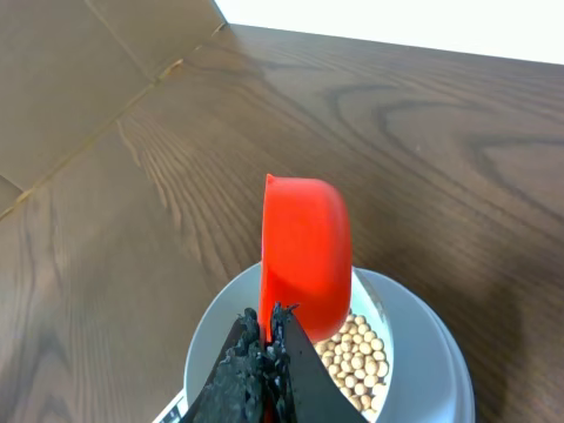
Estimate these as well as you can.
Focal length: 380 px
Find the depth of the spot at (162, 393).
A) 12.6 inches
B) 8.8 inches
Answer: A
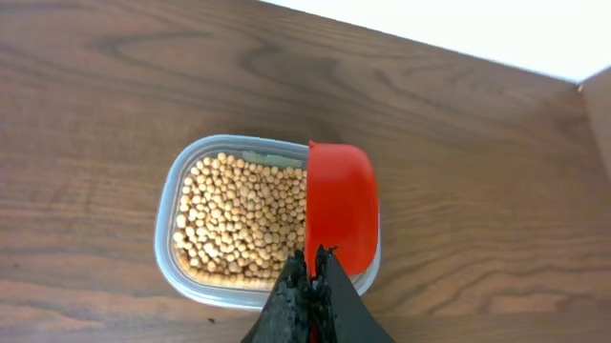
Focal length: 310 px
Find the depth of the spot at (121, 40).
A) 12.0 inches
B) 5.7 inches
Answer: A
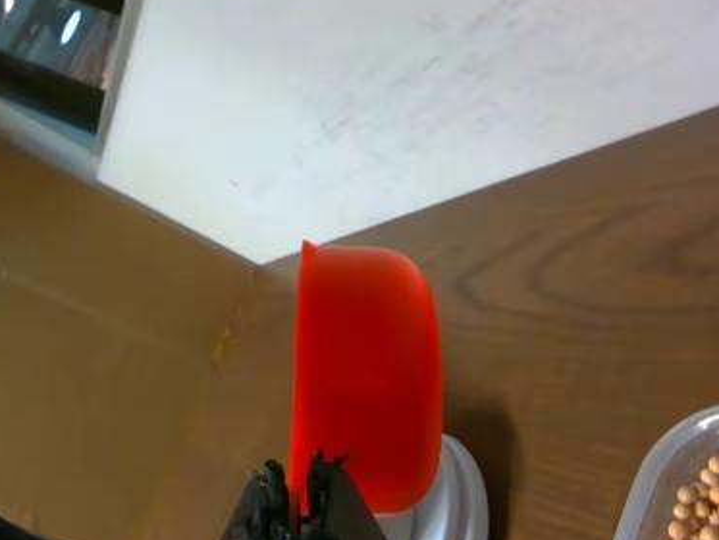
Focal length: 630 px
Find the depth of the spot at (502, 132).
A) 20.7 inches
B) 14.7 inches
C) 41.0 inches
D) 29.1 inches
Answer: A
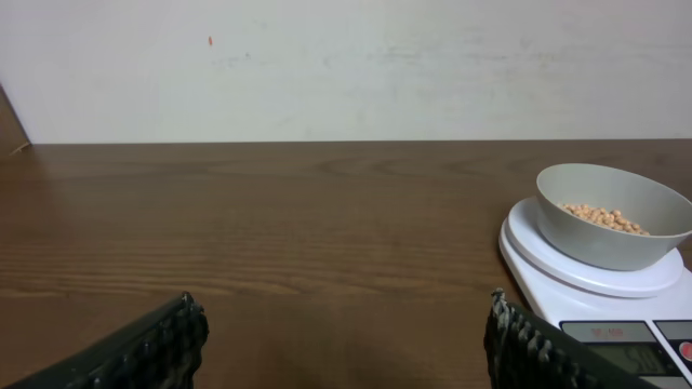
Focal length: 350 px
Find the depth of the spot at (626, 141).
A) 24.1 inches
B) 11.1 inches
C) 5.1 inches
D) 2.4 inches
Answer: A
